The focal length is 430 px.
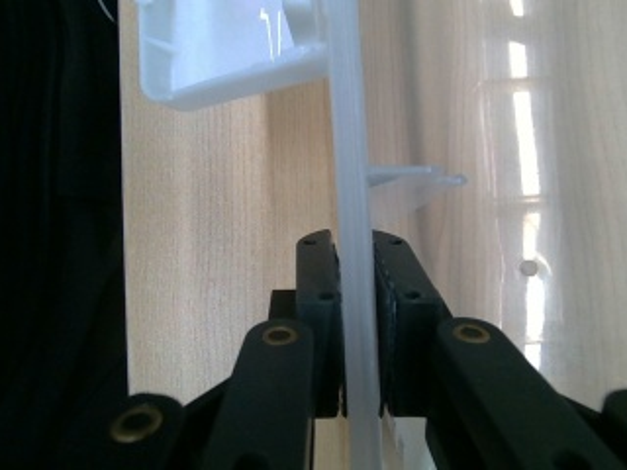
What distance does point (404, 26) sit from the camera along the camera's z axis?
16.9 centimetres

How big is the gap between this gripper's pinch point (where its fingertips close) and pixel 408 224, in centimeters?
6.1

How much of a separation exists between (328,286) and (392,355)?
16 mm

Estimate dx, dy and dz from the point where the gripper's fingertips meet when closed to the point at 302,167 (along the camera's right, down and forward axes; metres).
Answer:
(-0.013, -0.033, 0.055)

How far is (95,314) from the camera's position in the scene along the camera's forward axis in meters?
0.209

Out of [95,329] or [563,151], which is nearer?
[563,151]

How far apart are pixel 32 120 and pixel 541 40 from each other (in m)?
0.212

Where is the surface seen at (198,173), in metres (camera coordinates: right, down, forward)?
(-0.045, -0.024, 0.168)

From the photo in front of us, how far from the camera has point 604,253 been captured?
6.43 inches

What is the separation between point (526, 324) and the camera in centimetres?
16.3

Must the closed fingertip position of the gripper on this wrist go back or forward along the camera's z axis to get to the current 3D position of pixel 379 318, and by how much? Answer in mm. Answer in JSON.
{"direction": "back", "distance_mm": 36}

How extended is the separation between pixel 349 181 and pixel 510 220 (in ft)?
0.399

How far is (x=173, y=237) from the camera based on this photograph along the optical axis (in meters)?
0.167

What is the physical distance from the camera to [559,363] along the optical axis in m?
0.162

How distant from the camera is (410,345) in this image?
0.071 meters

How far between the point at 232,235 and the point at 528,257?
0.377ft

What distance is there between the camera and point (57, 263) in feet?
0.629

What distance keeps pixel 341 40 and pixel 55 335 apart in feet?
0.655

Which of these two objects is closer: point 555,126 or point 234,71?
point 234,71

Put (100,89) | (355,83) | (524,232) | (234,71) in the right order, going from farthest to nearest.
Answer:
(100,89)
(524,232)
(234,71)
(355,83)

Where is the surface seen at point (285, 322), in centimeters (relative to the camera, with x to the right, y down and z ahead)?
(-0.5, 1.4, 6.9)

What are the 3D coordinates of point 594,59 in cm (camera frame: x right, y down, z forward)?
(11.1, -6.9, 16.7)

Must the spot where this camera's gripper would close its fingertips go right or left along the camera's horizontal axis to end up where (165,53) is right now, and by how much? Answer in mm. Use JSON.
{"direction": "left", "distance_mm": 43}

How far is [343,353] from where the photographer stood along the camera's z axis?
0.232 feet

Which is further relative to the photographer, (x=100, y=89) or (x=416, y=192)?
(x=100, y=89)

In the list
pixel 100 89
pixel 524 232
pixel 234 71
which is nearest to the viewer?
pixel 234 71
